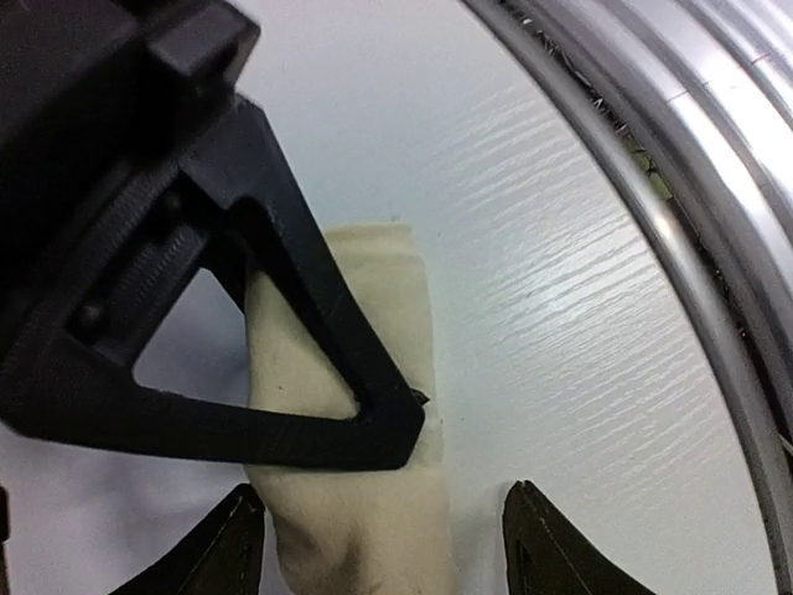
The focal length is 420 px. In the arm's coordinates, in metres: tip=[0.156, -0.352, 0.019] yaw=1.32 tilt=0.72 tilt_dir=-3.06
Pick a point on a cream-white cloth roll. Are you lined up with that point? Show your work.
Cream-white cloth roll: pixel (359, 533)
Where the gripper would land if lowered vertically: (383, 508)
Offset right in the image ≈ 0.001 m
Offset up in the image ≈ 0.000 m
Image right, in the arm's axes = (cos(yaw), sin(yaw)) = (cos(1.32), sin(1.32)) = (0.248, 0.969)
Image up, in the arm's axes = (-sin(yaw), cos(yaw)) = (-0.969, 0.248)
Move = offset right × image right + offset up × image up = 0.001 × (0.248, 0.969) + 0.000 × (-0.969, 0.248) = (0.000, 0.001) m
Target = tip + move = (0.156, -0.352) + (0.000, 0.001) = (0.156, -0.351) m
Length of the move = √(0.000² + 0.001²) = 0.001 m
Lined up (within 0.02 m)? 0.001 < 0.02, so yes
